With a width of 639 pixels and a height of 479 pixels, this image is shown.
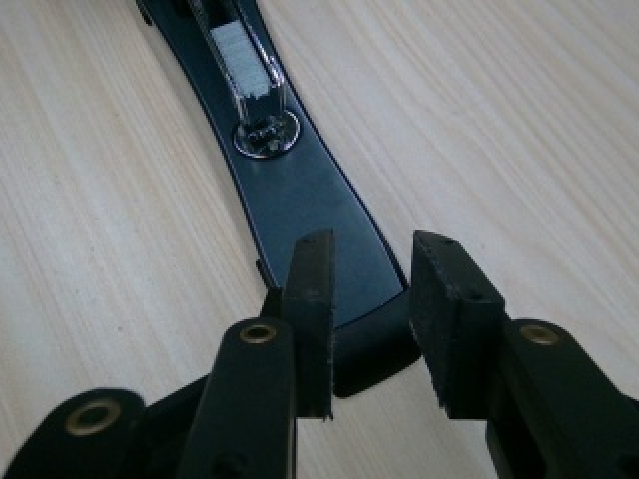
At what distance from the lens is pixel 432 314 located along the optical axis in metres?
0.08

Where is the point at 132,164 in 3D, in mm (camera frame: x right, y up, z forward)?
(-81, 33, 192)

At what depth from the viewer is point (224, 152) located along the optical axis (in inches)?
7.07

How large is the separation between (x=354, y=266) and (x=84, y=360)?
0.360ft

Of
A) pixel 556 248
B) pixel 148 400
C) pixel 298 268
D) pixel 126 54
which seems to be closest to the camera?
pixel 298 268

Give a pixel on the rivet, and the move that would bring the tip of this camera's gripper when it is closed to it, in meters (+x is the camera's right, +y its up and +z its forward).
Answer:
(268, 134), offset (-0.034, 0.049, 0.067)

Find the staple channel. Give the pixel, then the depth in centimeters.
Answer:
(244, 60), 16.0 centimeters

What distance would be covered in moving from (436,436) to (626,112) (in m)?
0.18

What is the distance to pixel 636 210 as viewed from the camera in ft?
0.63

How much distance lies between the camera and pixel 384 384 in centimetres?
17.0

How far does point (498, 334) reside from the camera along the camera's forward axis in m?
0.07

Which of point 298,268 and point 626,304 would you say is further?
point 626,304

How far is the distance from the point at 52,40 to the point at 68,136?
5.2 cm

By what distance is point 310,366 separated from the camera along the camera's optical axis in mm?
75

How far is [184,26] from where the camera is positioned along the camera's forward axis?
0.634 ft

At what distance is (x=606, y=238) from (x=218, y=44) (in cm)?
18.3

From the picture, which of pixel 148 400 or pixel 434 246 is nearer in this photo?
pixel 434 246

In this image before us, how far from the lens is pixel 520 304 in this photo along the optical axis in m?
0.18

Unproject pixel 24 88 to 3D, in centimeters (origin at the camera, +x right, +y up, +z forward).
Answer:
(-13.3, 6.8, 20.0)
